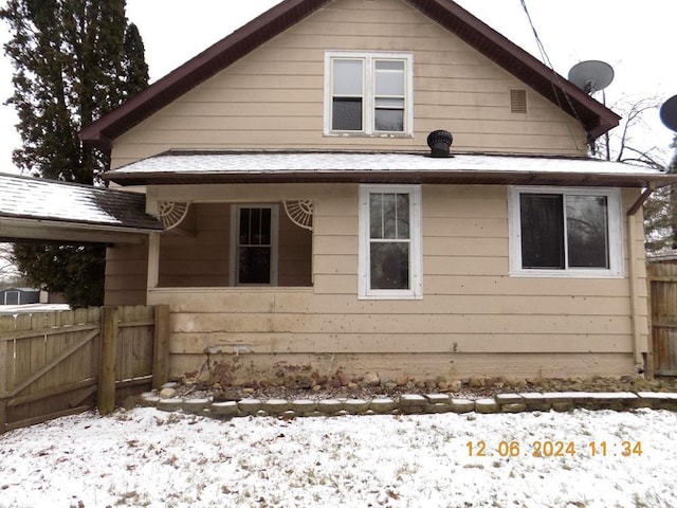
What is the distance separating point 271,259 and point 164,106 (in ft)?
10.7

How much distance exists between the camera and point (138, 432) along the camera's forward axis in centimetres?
443

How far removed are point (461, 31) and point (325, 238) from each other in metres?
4.48

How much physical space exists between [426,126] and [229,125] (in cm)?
343

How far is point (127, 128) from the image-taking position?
7.16 metres

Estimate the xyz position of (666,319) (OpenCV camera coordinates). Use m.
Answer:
(5.06, 1.00, 6.36)

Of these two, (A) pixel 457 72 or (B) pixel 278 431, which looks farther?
(A) pixel 457 72

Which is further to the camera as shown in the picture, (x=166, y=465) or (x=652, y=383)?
(x=652, y=383)

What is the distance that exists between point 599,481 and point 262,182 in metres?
5.11

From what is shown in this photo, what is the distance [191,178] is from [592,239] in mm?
5988

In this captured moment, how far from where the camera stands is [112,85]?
955 cm

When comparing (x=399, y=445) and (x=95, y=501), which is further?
(x=399, y=445)

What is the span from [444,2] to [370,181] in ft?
11.8

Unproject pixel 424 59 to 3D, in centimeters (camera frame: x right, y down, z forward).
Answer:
(151, -341, 724)

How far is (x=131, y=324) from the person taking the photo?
213 inches

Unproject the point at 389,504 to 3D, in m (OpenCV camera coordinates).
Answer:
(0.39, 1.90, 3.14)

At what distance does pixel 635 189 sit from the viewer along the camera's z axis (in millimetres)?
6246

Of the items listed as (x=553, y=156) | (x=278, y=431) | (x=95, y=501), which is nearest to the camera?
(x=95, y=501)

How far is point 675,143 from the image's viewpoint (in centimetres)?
1989

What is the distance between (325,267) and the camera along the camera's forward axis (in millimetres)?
6062

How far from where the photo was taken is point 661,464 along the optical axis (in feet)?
12.3

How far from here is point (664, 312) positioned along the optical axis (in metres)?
6.38

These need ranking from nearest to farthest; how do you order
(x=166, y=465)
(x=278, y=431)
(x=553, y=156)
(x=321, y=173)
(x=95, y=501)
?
(x=95, y=501) → (x=166, y=465) → (x=278, y=431) → (x=321, y=173) → (x=553, y=156)
